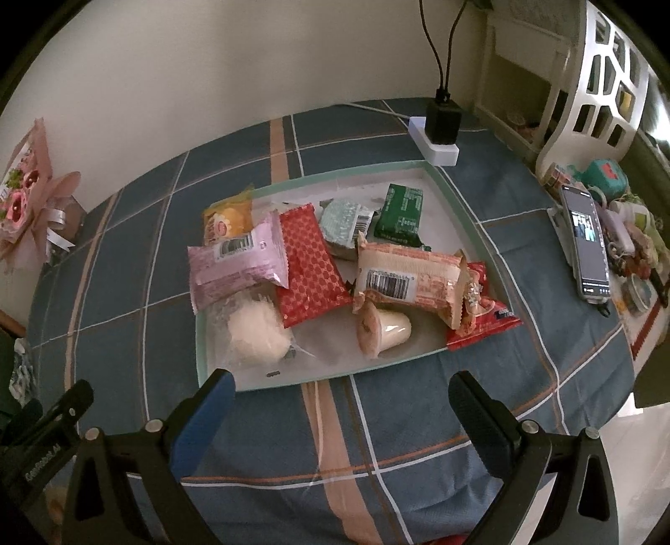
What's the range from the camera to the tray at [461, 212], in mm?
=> It's about 260 millimetres away.
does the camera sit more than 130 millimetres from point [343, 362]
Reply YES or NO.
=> YES
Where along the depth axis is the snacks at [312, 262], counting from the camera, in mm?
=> Roughly 227 millimetres from the viewpoint.
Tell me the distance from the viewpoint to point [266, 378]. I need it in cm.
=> Point [266, 378] sits about 22.2 centimetres away.
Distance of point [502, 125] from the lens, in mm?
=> 398 millimetres.
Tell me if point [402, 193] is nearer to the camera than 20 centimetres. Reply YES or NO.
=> NO
